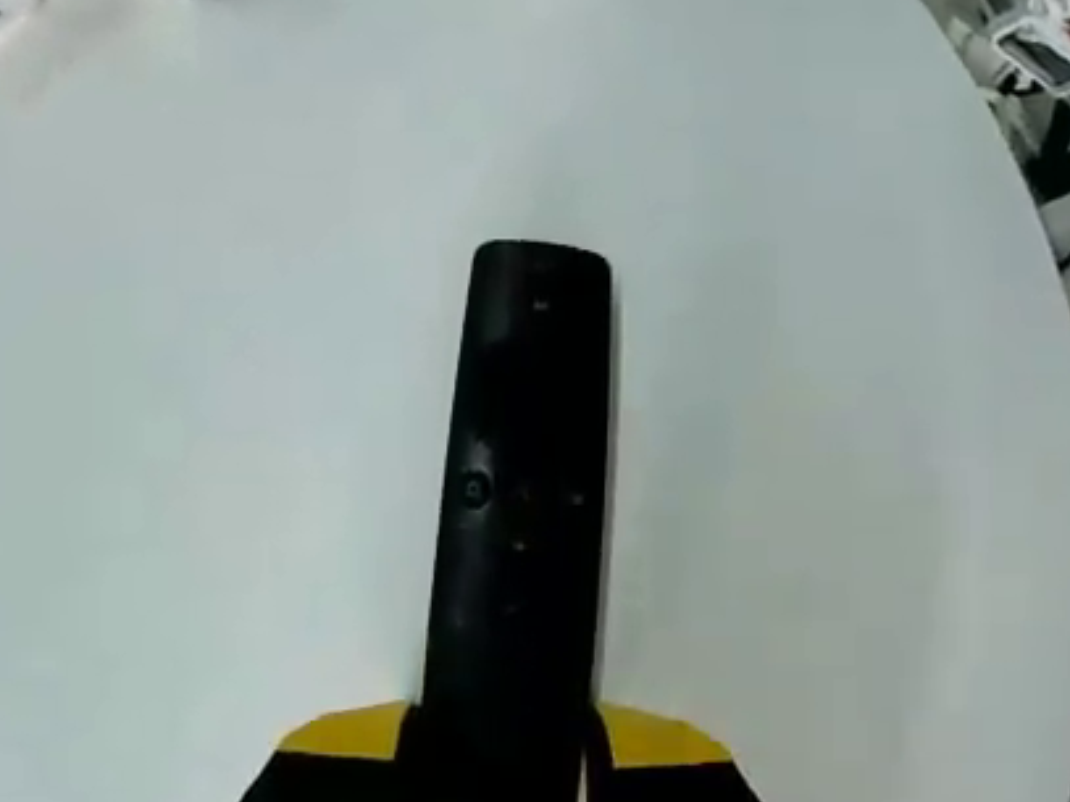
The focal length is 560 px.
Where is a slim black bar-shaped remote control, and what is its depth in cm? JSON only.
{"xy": [498, 727], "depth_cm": 10.6}
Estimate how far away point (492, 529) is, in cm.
12.0
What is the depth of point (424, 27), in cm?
19.0
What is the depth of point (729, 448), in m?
0.14
